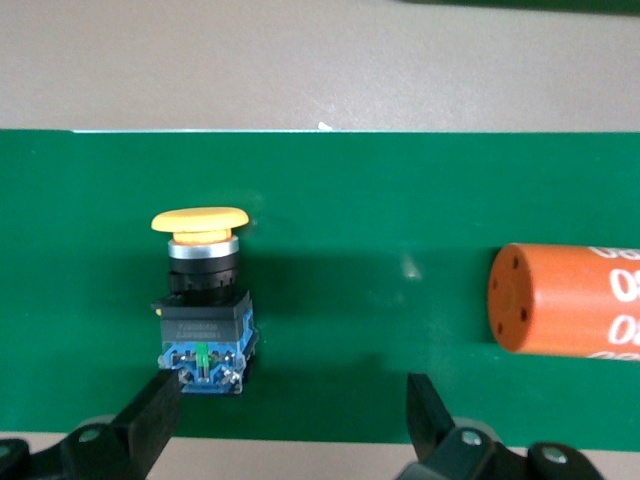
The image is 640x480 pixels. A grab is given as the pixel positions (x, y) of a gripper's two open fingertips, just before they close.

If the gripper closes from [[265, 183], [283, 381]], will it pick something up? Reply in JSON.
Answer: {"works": false, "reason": "slips"}

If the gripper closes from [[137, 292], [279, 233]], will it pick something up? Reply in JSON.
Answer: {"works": true}

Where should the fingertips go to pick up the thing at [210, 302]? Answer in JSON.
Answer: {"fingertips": [[146, 300], [273, 294]]}

